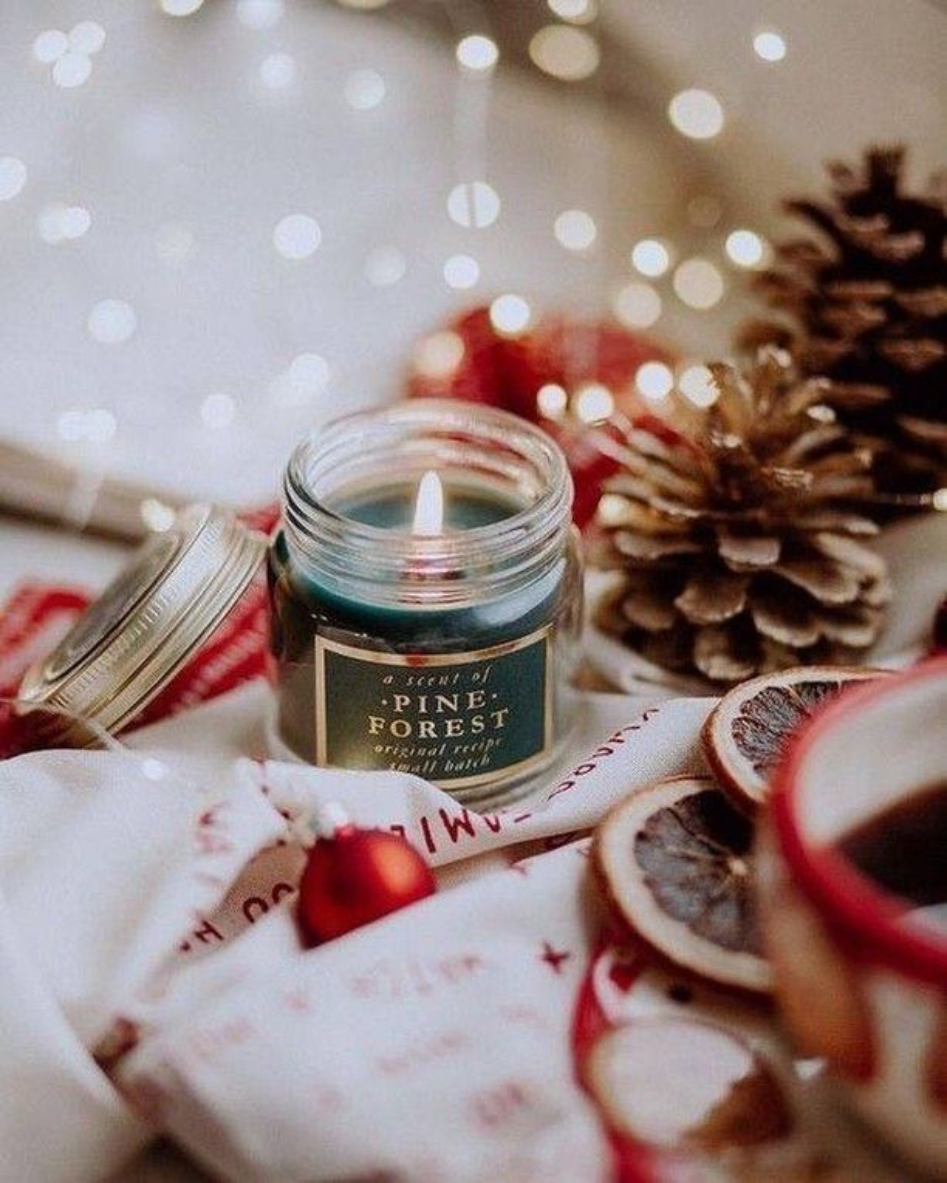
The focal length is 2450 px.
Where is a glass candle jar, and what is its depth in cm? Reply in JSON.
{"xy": [427, 597], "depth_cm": 54.9}
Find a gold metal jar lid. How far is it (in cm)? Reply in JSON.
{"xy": [146, 623], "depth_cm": 56.7}
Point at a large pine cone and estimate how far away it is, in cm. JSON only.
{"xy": [745, 534], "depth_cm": 60.4}
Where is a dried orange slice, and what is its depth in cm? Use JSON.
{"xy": [686, 879], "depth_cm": 49.7}
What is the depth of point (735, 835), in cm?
51.0
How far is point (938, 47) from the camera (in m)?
0.662
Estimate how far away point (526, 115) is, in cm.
75.3
